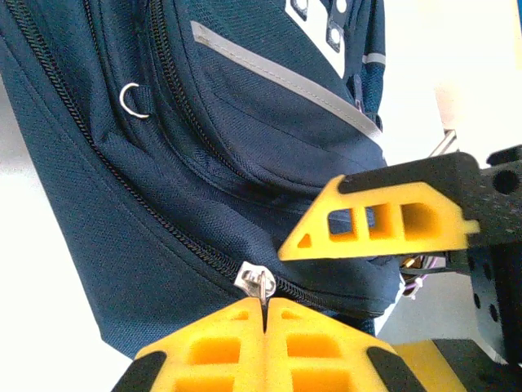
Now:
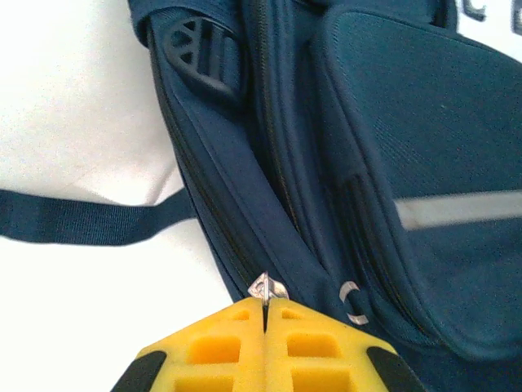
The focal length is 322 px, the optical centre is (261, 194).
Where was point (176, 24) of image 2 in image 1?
out of view
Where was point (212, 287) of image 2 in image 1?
[48, 211]
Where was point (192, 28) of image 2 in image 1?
out of view
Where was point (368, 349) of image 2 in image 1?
on the gripper
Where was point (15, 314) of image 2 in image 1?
out of view
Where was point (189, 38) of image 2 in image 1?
out of view
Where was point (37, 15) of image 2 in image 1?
out of view
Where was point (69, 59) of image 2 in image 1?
out of view
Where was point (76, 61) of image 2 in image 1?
out of view
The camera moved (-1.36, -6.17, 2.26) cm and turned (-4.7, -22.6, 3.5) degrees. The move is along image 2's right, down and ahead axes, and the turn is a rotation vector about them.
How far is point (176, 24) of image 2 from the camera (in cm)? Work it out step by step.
Match in image 1: out of view, so can't triangulate
Depth ~ 12.6 cm
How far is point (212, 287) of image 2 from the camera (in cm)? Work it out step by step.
Match in image 1: (48, 211)
Lens distortion: small
Corrected for the turn = (48, 211) rotated by (4.7, 22.6, -3.5) degrees = (200, 191)
Shift in y = 191 - 287 = -96 px
Pixels from centre = 191 - 194 = -3 px
Depth = (focal length * move down - pixels from centre * move ahead) / shift = (322 * (-6.17) - (-3) * 2.26) / (-96) = (-1986.74 - (-6.78)) / (-96) = -1979.96 / (-96) = 20.6 cm
